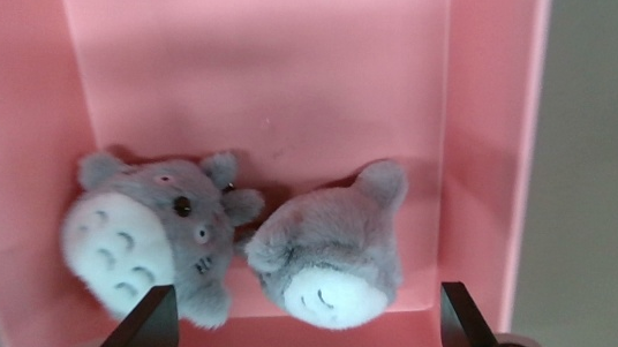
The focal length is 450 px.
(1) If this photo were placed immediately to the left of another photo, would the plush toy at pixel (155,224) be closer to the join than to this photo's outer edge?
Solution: No
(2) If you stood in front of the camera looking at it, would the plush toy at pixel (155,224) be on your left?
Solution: No
